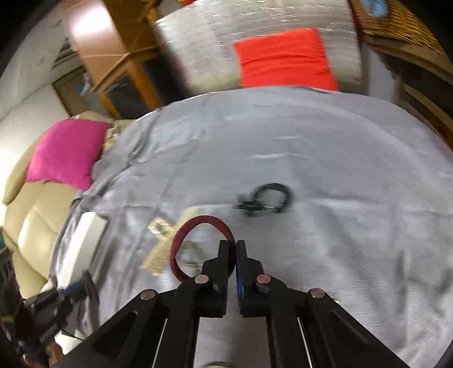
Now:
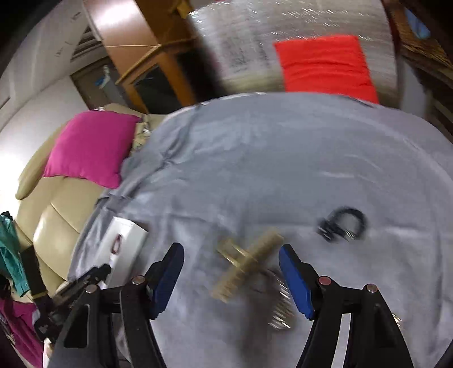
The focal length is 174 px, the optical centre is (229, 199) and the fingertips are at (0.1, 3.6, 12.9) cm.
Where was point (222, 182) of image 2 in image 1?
[167, 174]
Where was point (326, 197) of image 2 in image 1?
[254, 177]
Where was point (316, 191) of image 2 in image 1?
[244, 172]
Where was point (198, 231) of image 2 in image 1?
[143, 217]
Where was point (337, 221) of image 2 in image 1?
[256, 197]
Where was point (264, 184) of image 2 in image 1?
[202, 172]
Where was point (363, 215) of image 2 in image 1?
[288, 189]
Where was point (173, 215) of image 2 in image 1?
[127, 206]
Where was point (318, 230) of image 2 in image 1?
[237, 206]
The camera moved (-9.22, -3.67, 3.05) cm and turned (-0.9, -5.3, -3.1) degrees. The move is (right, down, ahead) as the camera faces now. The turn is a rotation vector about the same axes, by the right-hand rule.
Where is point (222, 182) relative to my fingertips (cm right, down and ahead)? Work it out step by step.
Same point in image 1: (167, 174)
Lens distortion: too large to triangulate
Depth ~ 38.6 cm
Right of the camera = (x - centre x) * depth / focal length = (222 - 229) * 38.6 / 174 = -1.6 cm
Down from the camera = (y - centre y) * depth / focal length = (182 - 199) * 38.6 / 174 = -3.8 cm
From the fingertips = (right, down, depth) - fingertips = (-1.6, -3.8, 38.6) - (0.1, 3.6, 12.9) = (-1.7, -7.4, 25.7) cm
Between the fingers? no
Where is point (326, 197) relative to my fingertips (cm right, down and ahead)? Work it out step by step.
Same point in image 1: (254, 177)
Lens distortion: too large to triangulate
Depth ~ 25.7 cm
Right of the camera ~ 16.2 cm
Down from the camera ~ -0.3 cm
From the fingertips = (right, down, depth) - fingertips = (16.2, -0.3, 25.7) - (0.1, 3.6, 12.9) = (16.1, -3.9, 12.8) cm
Between the fingers? no
